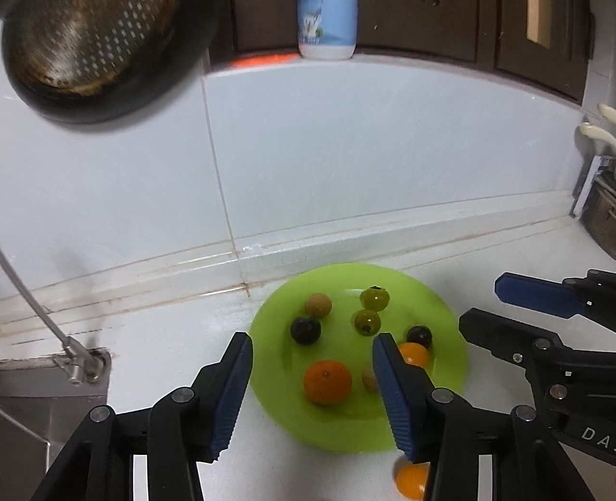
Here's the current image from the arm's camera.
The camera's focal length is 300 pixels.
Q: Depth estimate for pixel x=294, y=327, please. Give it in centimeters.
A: 27.7 cm
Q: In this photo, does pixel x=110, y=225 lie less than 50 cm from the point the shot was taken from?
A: yes
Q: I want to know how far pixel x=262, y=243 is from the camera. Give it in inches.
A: 13.6 in
